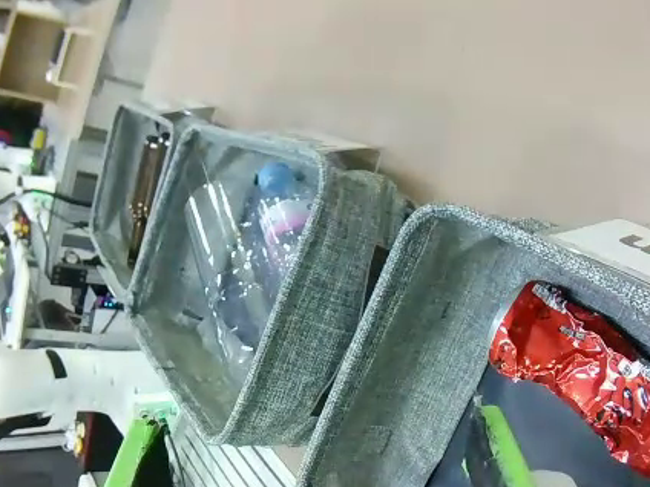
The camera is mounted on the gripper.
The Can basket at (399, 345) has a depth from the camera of 33.7 cm.
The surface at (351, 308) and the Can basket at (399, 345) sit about 4.8 cm from each other.
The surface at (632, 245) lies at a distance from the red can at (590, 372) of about 6.5 cm.
